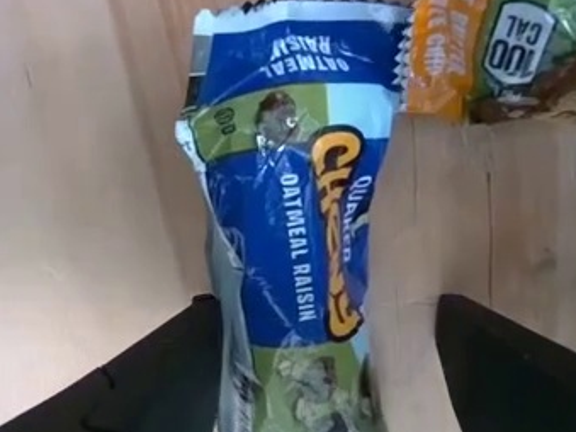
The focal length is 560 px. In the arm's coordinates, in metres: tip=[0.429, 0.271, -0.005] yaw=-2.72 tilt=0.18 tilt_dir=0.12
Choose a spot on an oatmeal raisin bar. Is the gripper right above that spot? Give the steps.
Oatmeal raisin bar: at (296, 250)
Going straight down, the gripper lands at: (346, 323)
Error right in the image ≈ -0.005 m
Error up in the image ≈ 0.025 m
Image right, in the arm's axes = (cos(yaw), sin(yaw)) = (cos(-2.72), sin(-2.72)) = (-0.912, -0.409)
Image up, in the arm's axes = (-sin(yaw), cos(yaw)) = (0.409, -0.912)
Move = error right · image right + error up · image up = -0.005 · (-0.912, -0.409) + 0.025 · (0.409, -0.912) = (0.015, -0.021) m
New position = tip + move = (0.429, 0.271) + (0.015, -0.021) = (0.444, 0.250) m
Length of the move = √(0.015² + (-0.021)²) = 0.026 m
Lined up (within 0.02 m)? 0.026 ≥ 0.02, so no
